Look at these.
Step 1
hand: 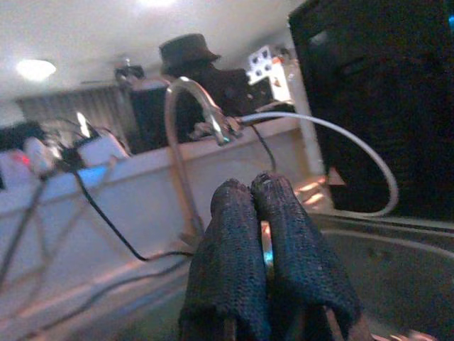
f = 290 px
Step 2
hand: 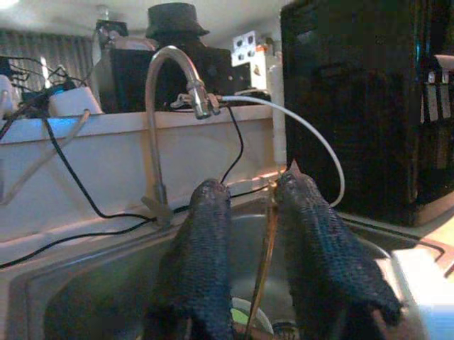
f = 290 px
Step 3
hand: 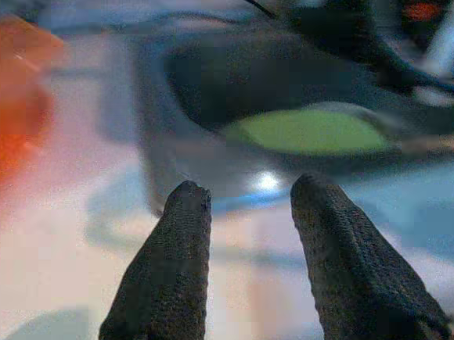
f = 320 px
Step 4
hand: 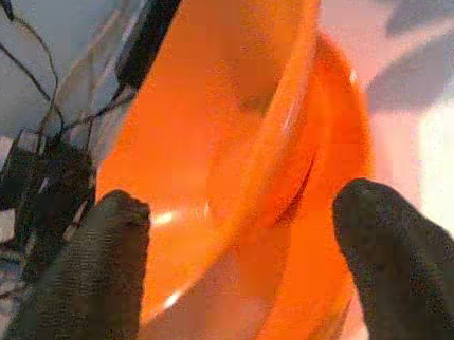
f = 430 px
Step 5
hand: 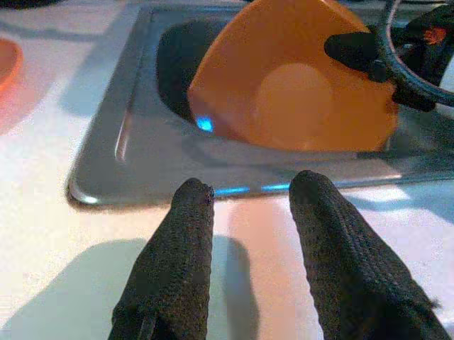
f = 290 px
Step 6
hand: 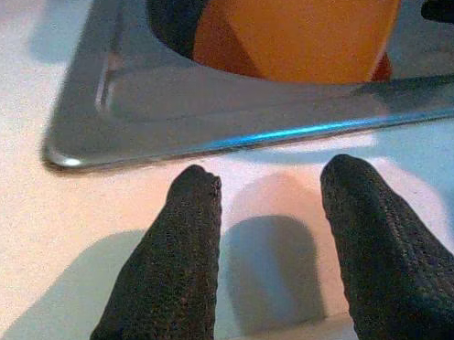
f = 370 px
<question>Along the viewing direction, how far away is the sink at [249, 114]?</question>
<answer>about 6.2 inches</answer>
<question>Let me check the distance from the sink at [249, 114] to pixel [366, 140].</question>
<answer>about 1.9 inches</answer>
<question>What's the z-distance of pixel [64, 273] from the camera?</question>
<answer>about 4.7 inches</answer>
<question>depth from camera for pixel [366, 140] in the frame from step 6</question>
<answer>about 5.7 inches</answer>
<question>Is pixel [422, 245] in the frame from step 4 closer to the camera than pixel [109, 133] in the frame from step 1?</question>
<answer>yep</answer>
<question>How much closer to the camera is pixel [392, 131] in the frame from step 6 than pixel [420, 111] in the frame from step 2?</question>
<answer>13.0 inches</answer>
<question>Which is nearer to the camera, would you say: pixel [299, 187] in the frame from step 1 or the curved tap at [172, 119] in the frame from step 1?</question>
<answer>the curved tap at [172, 119] in the frame from step 1</answer>
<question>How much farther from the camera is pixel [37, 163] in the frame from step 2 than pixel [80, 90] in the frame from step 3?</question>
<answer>5.8 inches</answer>
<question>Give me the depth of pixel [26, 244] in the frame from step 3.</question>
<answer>about 6.0 inches</answer>
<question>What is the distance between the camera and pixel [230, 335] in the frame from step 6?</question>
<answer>about 4.1 inches</answer>
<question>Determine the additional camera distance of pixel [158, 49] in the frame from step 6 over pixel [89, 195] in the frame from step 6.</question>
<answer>about 2.4 inches</answer>
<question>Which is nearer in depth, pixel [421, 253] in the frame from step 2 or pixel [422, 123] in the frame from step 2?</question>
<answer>pixel [421, 253] in the frame from step 2</answer>
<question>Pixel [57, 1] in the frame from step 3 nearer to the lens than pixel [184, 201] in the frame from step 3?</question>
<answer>nope</answer>
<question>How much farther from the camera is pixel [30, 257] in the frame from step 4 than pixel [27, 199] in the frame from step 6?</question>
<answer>10.3 inches</answer>
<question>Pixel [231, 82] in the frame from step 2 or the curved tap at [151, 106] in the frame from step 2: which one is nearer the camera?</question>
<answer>the curved tap at [151, 106] in the frame from step 2</answer>
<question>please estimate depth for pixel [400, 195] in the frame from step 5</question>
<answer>about 6.2 inches</answer>
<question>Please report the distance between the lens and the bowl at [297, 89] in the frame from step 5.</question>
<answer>about 10.6 inches</answer>
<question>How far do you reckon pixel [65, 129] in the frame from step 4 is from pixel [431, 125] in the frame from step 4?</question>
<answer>about 20.8 inches</answer>
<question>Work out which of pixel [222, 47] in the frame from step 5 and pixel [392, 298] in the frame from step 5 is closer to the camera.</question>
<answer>pixel [392, 298] in the frame from step 5</answer>
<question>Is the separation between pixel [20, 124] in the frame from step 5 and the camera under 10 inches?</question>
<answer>yep</answer>
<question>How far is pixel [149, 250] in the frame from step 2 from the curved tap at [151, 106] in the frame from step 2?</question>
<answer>about 10.5 inches</answer>
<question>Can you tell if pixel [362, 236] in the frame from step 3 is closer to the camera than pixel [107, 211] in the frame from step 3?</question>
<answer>yep</answer>
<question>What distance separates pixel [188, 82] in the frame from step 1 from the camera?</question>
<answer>about 16.5 inches</answer>
